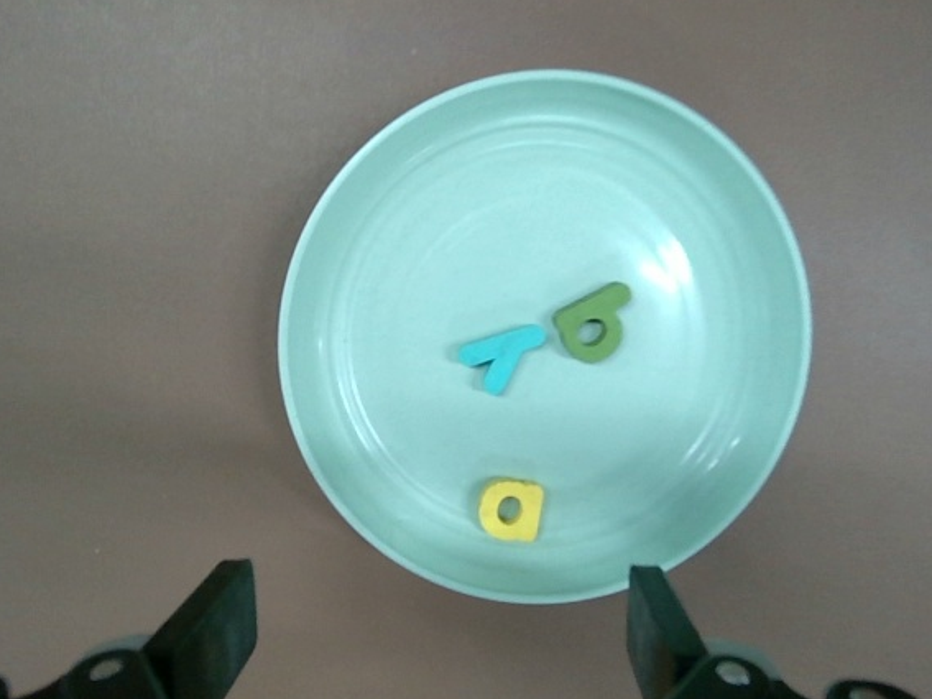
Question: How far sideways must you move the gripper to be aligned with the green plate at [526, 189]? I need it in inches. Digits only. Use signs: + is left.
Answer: -1.0

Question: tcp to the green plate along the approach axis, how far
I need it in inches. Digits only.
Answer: 3.7

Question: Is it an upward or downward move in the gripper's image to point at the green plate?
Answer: up

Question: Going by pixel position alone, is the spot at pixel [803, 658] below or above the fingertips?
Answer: below

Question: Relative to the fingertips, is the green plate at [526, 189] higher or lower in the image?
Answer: higher

